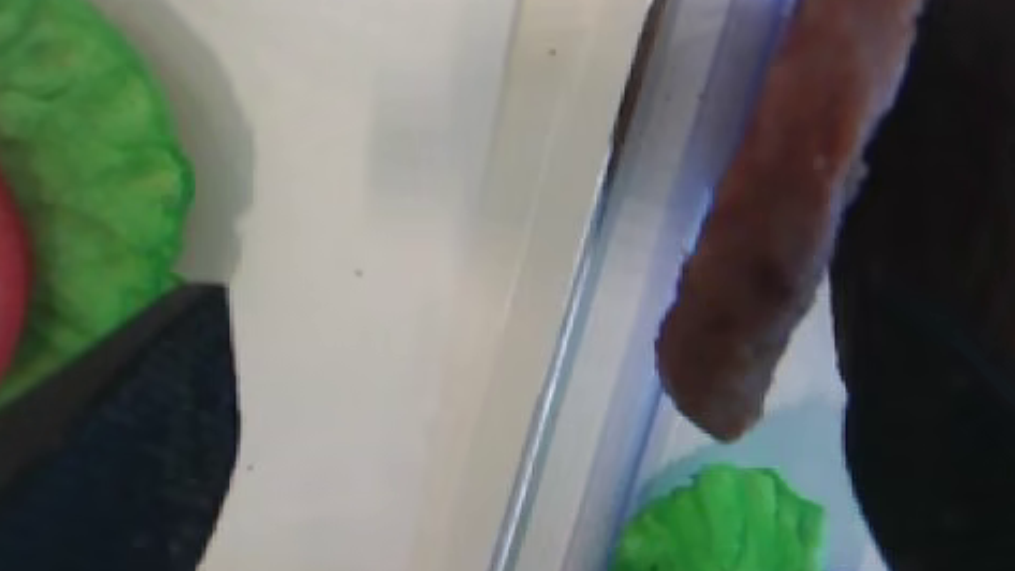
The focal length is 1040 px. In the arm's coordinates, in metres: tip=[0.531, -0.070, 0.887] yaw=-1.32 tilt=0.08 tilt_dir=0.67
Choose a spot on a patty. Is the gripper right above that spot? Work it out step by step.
Patty: pixel (756, 267)
Going straight down, the gripper lands at: (554, 113)
Offset right in the image ≈ 0.026 m
Offset up in the image ≈ 0.007 m (as if seen from straight overhead; perspective puts the point's pixel below the landing spot)
Image right, in the arm's axes = (cos(yaw), sin(yaw)) = (cos(-1.32), sin(-1.32)) = (0.248, -0.969)
Image up, in the arm's axes = (-sin(yaw), cos(yaw)) = (0.969, 0.248)
Move = offset right · image right + offset up · image up = 0.026 · (0.248, -0.969) + 0.007 · (0.969, 0.248) = (0.013, -0.023) m
Target = tip + move = (0.531, -0.070) + (0.013, -0.023) = (0.544, -0.093) m
Length of the move = √(0.013² + (-0.023)²) = 0.026 m
Lined up (within 0.02 m)? 0.026 ≥ 0.02, so no
